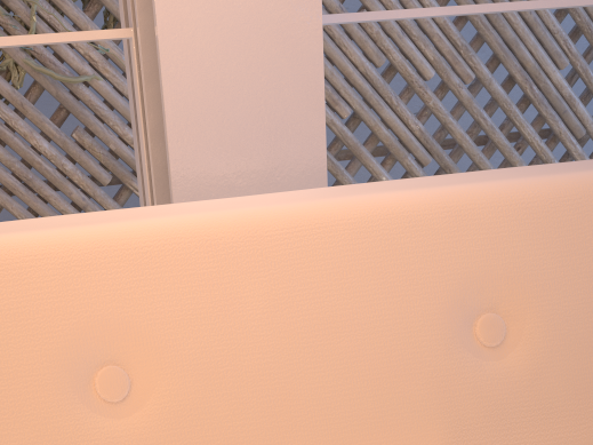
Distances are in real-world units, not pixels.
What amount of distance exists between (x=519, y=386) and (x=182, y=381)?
20 cm

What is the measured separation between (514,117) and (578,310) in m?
2.46

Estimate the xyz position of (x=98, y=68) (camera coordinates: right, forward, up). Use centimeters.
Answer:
(-48, 245, 35)

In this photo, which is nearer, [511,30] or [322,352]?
[322,352]

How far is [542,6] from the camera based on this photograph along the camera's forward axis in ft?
3.65

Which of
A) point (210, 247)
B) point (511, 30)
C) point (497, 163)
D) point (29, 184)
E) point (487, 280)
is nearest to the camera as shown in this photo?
point (210, 247)

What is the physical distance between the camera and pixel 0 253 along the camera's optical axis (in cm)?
49

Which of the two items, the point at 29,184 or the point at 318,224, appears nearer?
the point at 318,224

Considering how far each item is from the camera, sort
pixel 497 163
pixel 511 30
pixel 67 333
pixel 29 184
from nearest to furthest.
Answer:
1. pixel 67 333
2. pixel 29 184
3. pixel 511 30
4. pixel 497 163

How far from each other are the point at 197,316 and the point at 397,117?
234cm

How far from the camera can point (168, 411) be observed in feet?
1.62

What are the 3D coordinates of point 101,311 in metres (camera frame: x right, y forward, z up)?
(-0.10, 0.50, -0.04)

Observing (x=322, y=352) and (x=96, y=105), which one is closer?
(x=322, y=352)

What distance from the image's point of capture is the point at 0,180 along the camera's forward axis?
2349 mm

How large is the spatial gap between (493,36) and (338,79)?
48 cm

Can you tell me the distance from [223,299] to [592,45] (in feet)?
9.07

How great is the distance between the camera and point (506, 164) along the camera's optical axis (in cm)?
306

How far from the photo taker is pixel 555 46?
3014 mm

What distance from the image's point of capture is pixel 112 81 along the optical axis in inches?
96.9

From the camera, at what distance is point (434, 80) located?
4285 millimetres

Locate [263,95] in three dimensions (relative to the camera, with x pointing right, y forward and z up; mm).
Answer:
(-31, 916, 105)

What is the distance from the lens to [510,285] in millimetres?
571

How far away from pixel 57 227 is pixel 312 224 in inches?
5.4
